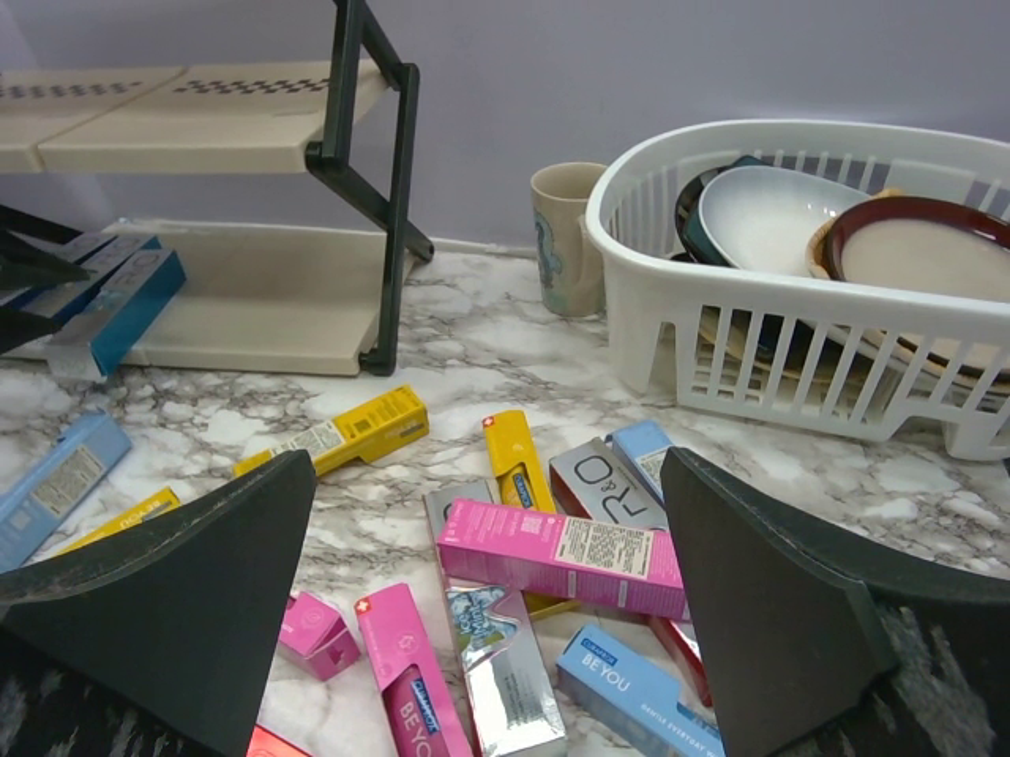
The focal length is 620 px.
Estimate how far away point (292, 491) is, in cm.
13.5
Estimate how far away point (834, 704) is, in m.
0.071
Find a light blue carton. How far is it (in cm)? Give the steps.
Position in the image: (92, 445)
Edges: (30, 471), (71, 509)
Apparent span = √((71 - 30)² + (509 - 471)²) = 56 px
Actual span ≈ 4.4 cm
Distance from the camera = focal length · actual span / apparent span = 620 · 4.4 / 56 = 48.7 cm
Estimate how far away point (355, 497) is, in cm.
50.4
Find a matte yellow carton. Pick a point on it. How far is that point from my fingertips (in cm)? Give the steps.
Where the fingertips would meet: pixel (483, 464), depth ≈ 14.9 cm
Matte yellow carton: pixel (390, 421), depth ≈ 51.8 cm
Ahead = object depth - fingertip depth = 51.8 - 14.9 = 36.9 cm
Right of the fingertips ≈ -9.3 cm
Down from the fingertips ≈ 1.4 cm
Total distance = √(ahead² + right² + down²) = √(36.9² + (-9.3)² + 1.4²) = 38.1 cm
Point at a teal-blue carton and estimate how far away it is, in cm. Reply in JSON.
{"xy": [611, 682], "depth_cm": 34.6}
